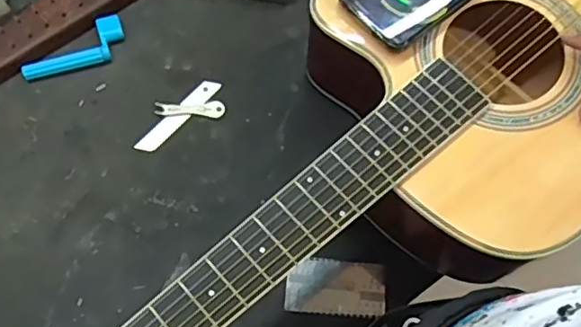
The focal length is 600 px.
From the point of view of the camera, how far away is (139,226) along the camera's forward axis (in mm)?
561

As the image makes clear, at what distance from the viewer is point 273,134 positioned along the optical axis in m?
0.607

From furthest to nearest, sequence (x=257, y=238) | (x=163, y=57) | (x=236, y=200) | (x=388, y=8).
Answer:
(x=163, y=57)
(x=236, y=200)
(x=388, y=8)
(x=257, y=238)

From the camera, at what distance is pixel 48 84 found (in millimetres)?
617

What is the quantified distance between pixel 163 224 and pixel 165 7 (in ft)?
0.805

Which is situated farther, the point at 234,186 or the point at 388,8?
the point at 234,186

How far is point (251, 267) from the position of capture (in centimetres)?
43.3

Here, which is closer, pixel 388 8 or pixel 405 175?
pixel 405 175

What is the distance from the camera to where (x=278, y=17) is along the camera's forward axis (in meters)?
0.662

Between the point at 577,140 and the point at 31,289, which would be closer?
the point at 577,140

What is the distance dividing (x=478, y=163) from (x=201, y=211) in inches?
10.01

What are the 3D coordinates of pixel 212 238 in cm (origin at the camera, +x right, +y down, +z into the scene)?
(-7.3, 7.1, 55.9)

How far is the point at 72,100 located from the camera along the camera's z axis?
61.1 cm

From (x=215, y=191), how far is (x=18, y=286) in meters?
0.201

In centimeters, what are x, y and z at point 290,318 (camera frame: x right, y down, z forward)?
(-0.1, 14.0, 53.2)

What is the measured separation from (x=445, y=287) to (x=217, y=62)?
0.320 meters

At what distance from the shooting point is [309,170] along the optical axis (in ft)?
1.519

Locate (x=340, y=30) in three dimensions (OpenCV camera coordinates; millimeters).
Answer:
(41, -109, 515)

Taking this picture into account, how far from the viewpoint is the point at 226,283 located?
1.405ft

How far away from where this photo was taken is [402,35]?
50.8 centimetres

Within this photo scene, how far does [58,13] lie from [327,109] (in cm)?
29.4

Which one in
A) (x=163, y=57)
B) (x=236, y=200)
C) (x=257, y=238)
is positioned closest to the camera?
(x=257, y=238)

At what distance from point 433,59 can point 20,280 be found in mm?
412
